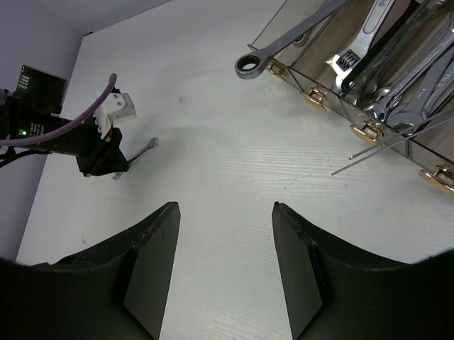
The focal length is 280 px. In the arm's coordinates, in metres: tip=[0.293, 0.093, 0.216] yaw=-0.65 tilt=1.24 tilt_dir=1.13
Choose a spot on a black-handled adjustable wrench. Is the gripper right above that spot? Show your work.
Black-handled adjustable wrench: pixel (372, 53)
Where the gripper would land: (326, 237)
Error right in the image ≈ 0.084 m
Error up in the image ≈ 0.199 m
Image right, in the arm's axes = (cos(yaw), sin(yaw)) = (cos(-0.65), sin(-0.65)) = (0.796, -0.605)
Image up, in the arm's axes = (-sin(yaw), cos(yaw)) = (0.605, 0.796)
Move = error right × image right + error up × image up = 0.084 × (0.796, -0.605) + 0.199 × (0.605, 0.796) = (0.187, 0.108) m
Target = tip + move = (0.293, 0.093) + (0.187, 0.108) = (0.480, 0.201) m
Length of the move = √(0.187² + 0.108²) = 0.216 m
Lined up (within 0.02 m)? 0.216 ≥ 0.02, so no
